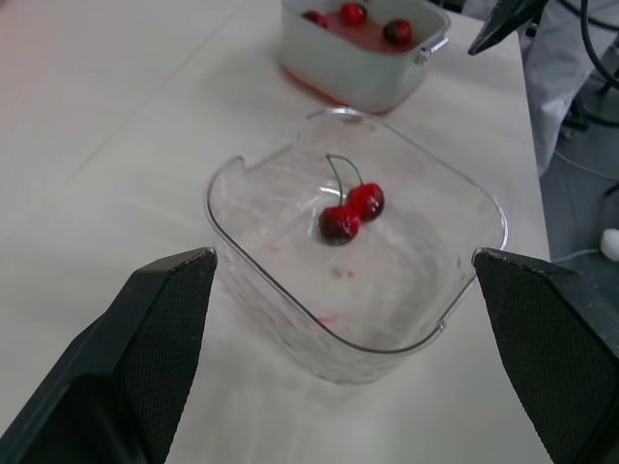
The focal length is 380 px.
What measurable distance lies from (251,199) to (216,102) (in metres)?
0.142

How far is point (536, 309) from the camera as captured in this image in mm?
74

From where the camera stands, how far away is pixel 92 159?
303mm

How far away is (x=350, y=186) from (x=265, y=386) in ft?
0.580

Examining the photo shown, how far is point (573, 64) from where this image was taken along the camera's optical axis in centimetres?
106.2

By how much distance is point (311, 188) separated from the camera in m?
0.313

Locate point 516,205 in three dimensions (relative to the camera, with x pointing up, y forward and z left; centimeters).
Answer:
(2.3, 34.5, -18.6)

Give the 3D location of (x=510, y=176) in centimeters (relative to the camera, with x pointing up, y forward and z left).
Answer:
(5.3, 37.0, -19.3)

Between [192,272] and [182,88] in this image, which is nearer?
[192,272]

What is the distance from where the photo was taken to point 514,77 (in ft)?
1.639

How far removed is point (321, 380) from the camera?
22.5cm

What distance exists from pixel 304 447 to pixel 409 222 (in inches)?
7.26

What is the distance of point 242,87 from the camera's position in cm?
39.5

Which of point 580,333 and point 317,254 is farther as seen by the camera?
point 317,254

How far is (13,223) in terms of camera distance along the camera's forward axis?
25.6 centimetres

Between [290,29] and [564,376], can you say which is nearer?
[564,376]

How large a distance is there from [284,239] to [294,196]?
40mm
